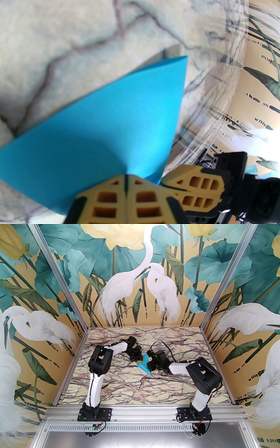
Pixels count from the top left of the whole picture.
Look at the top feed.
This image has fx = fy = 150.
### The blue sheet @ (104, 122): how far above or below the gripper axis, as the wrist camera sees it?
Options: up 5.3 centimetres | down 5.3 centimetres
up 5.3 centimetres

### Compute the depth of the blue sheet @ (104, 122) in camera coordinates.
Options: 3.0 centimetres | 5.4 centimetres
5.4 centimetres

